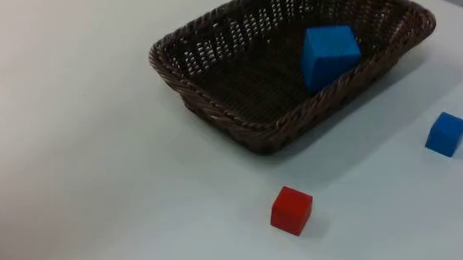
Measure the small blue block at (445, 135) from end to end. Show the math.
Physical span ≈ 4.0 cm
Edges: (438, 152), (454, 116)
Span in pixels = √((454 − 438)² + (152 − 116)²) = 39 px
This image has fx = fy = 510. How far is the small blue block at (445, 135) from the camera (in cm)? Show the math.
Depth = focal length × physical span / span in pixels = 510 × 4.0 / 39 = 52.3 cm
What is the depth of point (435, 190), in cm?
50.7
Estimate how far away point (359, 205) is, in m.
0.50
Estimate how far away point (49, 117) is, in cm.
58.8
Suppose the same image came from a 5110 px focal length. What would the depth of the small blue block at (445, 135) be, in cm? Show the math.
Depth = focal length × physical span / span in pixels = 5110 × 4.0 / 39 = 524.1 cm
